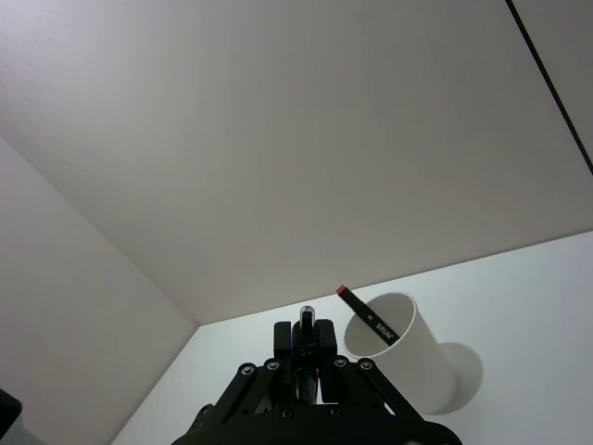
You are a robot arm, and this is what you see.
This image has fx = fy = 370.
depth to point (191, 33) ... 49.4 centimetres
depth to point (147, 150) ... 67.0 centimetres
depth to point (65, 120) ... 70.8 centimetres
depth to point (18, 265) ... 78.2 centimetres
depth to point (212, 336) ... 91.4 centimetres
depth to point (392, 153) ... 48.8 centimetres
direct distance point (18, 265)–point (191, 33) ... 64.4 centimetres
Distance (point (65, 120), point (212, 336)) ... 58.1 centimetres
